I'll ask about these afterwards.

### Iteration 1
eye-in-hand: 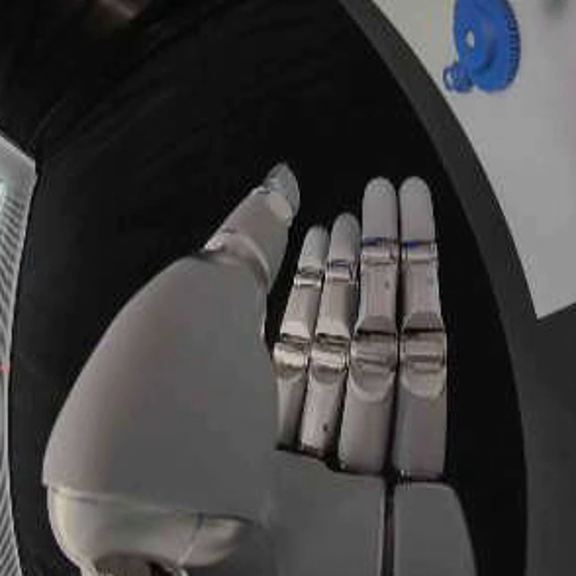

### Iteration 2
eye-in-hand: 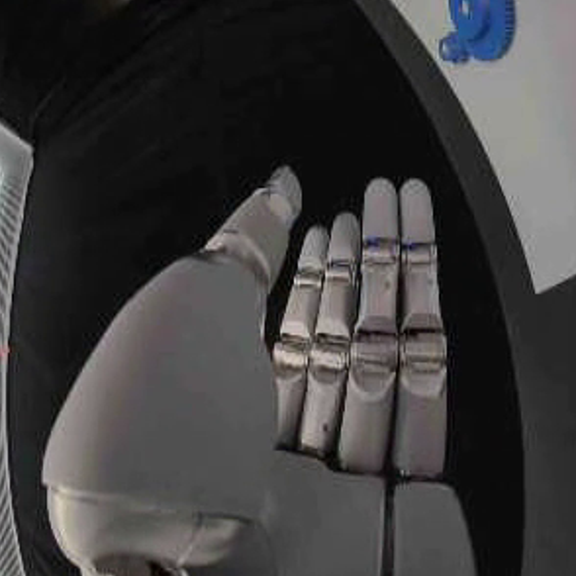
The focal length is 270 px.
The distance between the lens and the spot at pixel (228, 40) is seventy-six centimetres.
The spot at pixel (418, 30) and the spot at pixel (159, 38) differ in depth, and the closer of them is the spot at pixel (418, 30).
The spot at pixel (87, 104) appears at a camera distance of ninety-four centimetres.
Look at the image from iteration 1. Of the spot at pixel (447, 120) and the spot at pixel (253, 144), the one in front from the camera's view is the spot at pixel (447, 120).
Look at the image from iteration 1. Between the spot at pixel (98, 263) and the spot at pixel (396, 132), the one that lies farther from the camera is the spot at pixel (98, 263).
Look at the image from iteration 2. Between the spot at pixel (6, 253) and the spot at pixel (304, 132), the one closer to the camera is the spot at pixel (304, 132).
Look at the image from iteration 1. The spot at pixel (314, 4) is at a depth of seventy-six centimetres.
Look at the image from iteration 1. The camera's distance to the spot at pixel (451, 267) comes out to forty-eight centimetres.
